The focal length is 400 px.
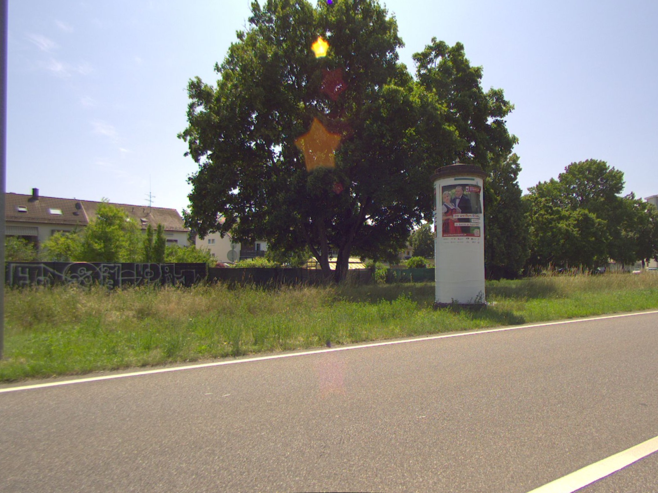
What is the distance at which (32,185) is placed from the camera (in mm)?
50017

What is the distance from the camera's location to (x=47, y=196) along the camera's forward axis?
51145 mm

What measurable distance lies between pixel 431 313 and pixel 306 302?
133 inches

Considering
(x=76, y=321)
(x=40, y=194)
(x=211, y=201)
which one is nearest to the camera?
(x=76, y=321)

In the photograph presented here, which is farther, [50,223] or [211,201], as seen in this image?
[50,223]

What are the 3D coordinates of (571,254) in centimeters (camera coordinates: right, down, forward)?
(3689, 110, 6045)

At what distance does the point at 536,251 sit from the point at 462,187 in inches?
2131

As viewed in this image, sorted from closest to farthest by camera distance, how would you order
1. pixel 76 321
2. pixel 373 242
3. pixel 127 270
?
pixel 76 321
pixel 127 270
pixel 373 242

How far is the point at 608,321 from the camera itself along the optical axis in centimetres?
951

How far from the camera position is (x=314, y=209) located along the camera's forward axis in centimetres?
1869

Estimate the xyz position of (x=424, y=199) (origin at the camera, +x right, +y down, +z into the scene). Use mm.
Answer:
(6138, -2865, 25776)

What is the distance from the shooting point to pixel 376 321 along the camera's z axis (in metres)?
8.77

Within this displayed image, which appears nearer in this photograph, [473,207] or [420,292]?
[473,207]

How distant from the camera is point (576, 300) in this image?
13307 mm

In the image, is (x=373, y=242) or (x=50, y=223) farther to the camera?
(x=50, y=223)

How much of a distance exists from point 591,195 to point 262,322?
85138mm

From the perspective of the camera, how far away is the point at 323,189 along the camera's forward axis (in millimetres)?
19556

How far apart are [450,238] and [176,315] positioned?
294 inches

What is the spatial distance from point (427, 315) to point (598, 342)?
3339 millimetres

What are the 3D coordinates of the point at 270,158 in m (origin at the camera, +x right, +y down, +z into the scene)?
(-3.09, -4.53, 21.80)

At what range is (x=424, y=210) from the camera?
974 inches

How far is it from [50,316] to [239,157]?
47.7 ft

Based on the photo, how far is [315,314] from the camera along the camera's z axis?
32.7 feet
